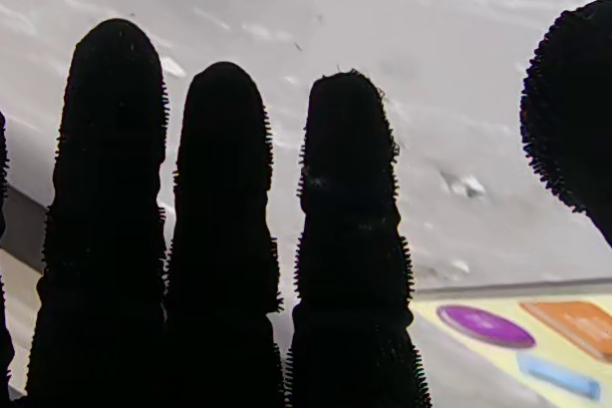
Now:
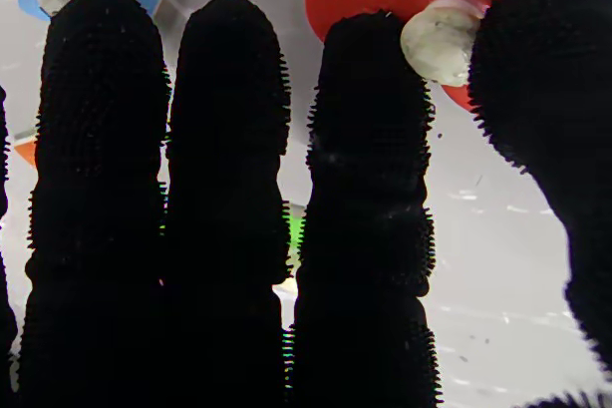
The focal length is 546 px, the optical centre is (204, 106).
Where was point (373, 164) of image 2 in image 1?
moved
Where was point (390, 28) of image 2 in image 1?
moved
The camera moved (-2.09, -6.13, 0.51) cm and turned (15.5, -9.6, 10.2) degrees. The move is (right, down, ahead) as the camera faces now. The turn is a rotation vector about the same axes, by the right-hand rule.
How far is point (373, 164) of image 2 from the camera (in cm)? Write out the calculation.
Same point in image 1: it moved, so can't triangulate
Depth ≈ 9.7 cm
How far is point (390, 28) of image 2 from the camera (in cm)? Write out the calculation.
Same point in image 1: it moved, so can't triangulate
Depth ≈ 9.8 cm
